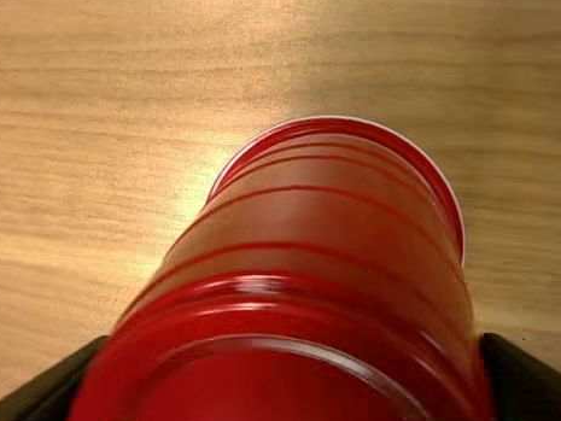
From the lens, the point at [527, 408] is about 65 millimetres away.
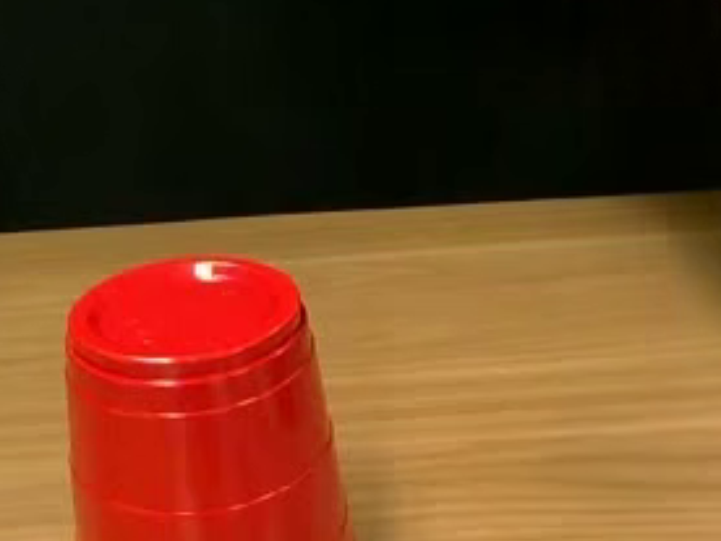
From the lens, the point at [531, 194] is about 718 millimetres away.
